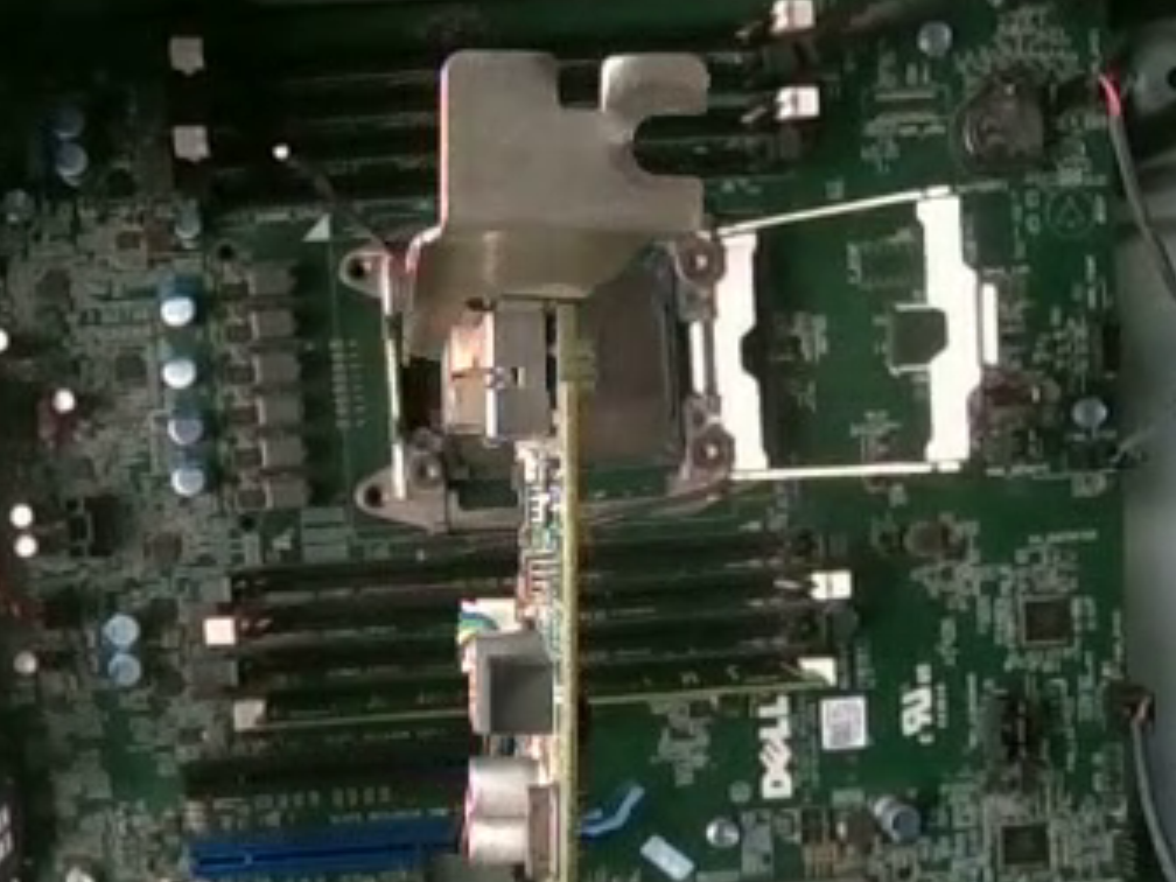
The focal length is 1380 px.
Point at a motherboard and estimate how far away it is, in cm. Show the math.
Pixel: (852, 782)
Edges: (17, 583), (1119, 543)
Span in the image = sqrt((1119 - 17)^2 + (583 - 543)^2) = 1103 px
Physical span: about 27.9 cm
Depth = focal length * physical span / span in the image = 1380 * 27.9 / 1103 = 34.9 cm
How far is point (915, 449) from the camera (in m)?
0.347
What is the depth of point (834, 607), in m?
0.342
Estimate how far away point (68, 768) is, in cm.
35.1
